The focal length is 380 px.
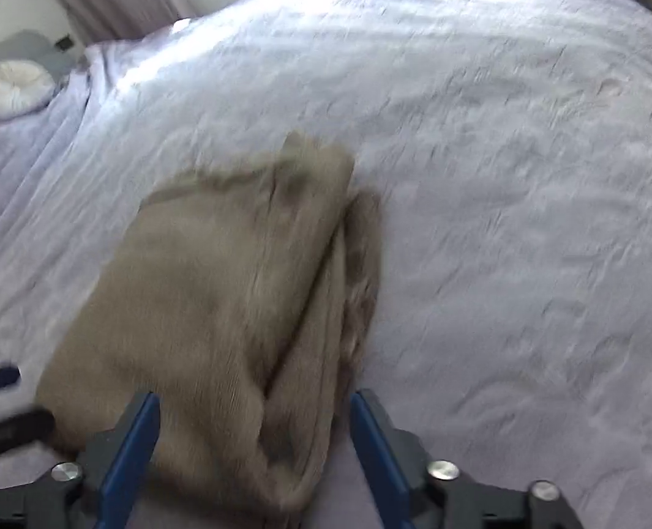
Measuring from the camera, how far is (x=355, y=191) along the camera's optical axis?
264 mm

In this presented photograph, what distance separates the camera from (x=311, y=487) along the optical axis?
0.440 ft

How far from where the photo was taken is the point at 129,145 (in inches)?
21.26

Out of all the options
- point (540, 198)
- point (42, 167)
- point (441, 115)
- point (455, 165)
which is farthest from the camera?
point (42, 167)

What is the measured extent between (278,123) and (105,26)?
82.90 inches

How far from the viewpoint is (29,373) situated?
27.5cm

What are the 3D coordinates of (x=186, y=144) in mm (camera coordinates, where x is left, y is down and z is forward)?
(171, -158, 440)

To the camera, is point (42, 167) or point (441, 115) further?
point (42, 167)

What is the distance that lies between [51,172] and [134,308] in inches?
28.49

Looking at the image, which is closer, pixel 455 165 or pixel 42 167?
pixel 455 165

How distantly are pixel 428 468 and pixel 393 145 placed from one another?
10.39 inches

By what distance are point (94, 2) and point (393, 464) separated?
2409mm

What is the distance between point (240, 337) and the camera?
6.57 inches

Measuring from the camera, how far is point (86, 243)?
1.268 ft

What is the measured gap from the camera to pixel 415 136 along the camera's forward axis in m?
0.29

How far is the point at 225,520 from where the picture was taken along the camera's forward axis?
144 millimetres

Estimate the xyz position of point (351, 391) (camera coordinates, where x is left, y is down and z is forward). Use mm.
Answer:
(-13, 61, 176)
